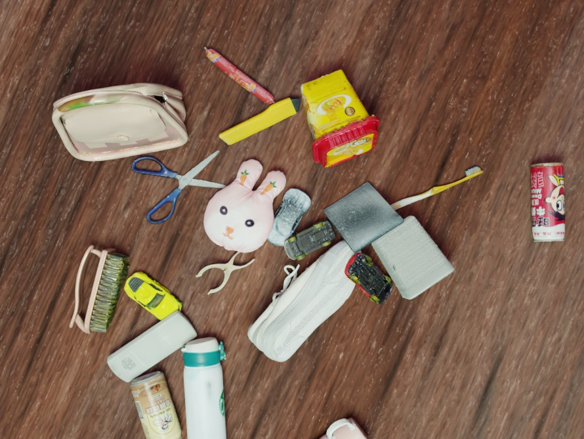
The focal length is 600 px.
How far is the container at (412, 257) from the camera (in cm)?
101.0
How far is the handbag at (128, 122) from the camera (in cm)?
91.8
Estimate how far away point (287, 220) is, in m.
1.013
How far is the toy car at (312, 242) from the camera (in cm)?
102.1
